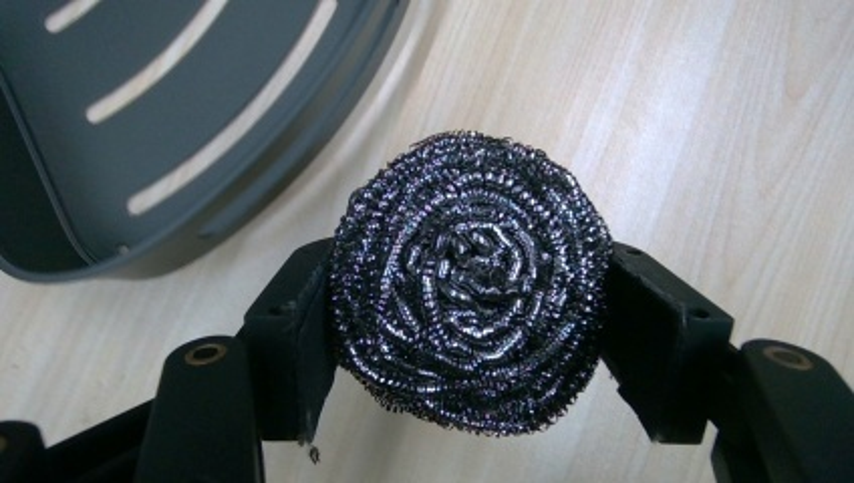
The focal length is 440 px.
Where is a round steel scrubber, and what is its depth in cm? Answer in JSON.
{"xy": [472, 252], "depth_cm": 8.1}
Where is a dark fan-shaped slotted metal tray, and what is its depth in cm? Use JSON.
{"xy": [137, 176], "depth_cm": 17.1}
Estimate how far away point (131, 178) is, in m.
0.171
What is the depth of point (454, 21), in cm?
18.0
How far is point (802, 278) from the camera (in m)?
0.180
